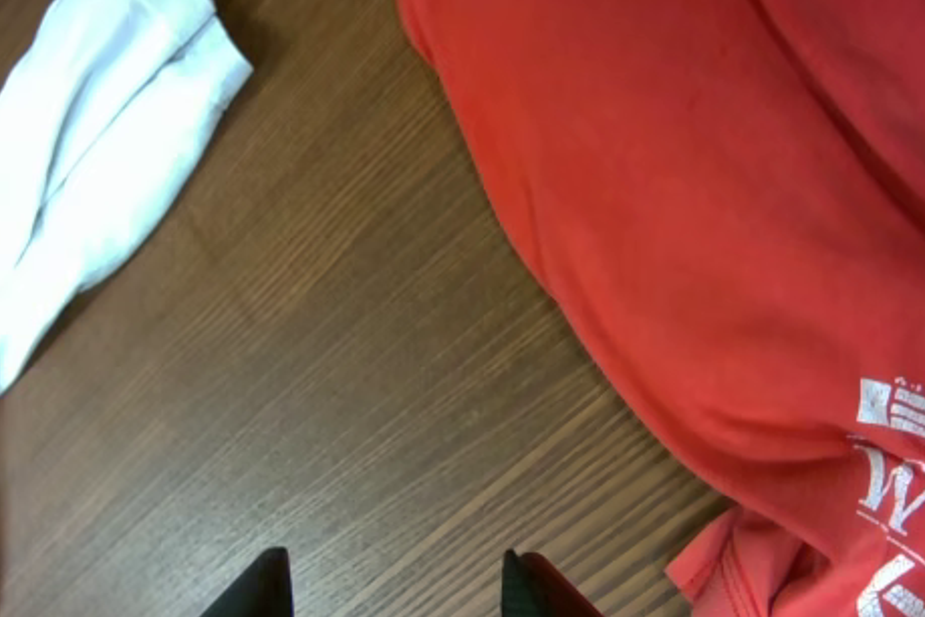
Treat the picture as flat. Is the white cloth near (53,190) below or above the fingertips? above
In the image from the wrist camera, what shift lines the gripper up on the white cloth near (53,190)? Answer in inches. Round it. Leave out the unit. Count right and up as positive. (-8, +0)
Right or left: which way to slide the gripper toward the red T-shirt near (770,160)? right
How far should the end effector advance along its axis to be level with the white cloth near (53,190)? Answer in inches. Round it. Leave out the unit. 11
